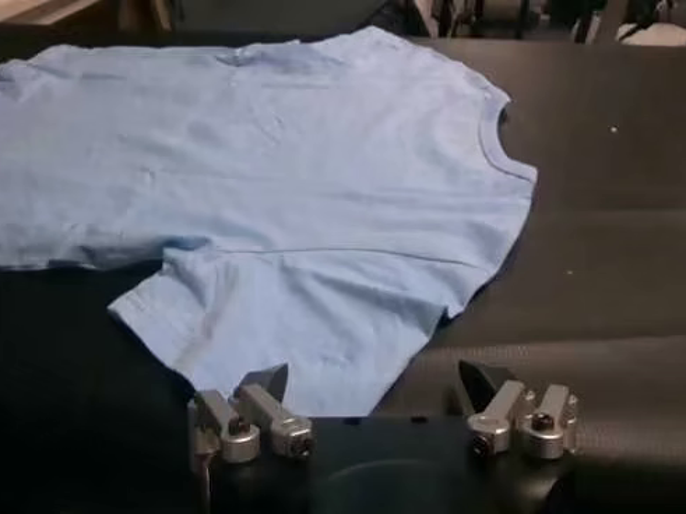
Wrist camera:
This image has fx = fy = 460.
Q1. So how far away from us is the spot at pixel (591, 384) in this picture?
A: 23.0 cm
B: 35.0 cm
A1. A

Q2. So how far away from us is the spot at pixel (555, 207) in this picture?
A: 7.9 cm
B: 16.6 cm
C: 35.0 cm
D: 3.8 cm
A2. C

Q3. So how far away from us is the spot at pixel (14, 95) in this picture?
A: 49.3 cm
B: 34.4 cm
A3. A

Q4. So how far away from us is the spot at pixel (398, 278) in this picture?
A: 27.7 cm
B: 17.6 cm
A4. A

